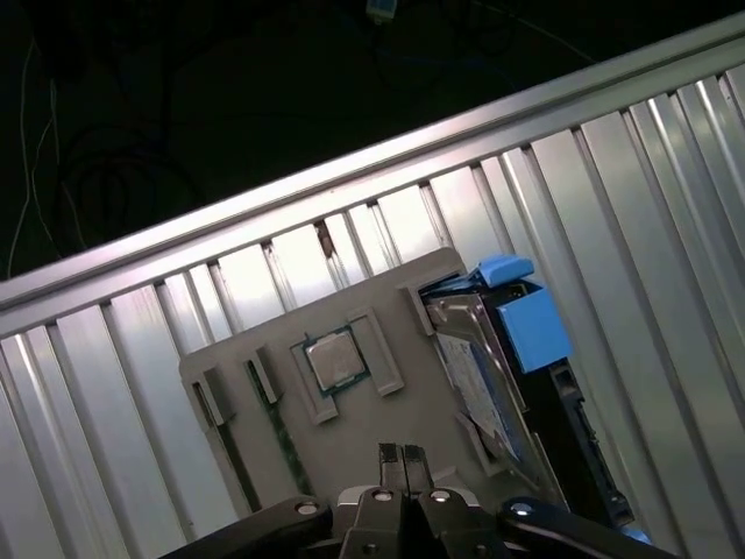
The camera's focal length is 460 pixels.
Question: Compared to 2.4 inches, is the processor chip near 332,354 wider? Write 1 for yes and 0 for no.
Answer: 0

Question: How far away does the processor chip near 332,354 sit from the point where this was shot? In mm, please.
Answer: ~306 millimeters.

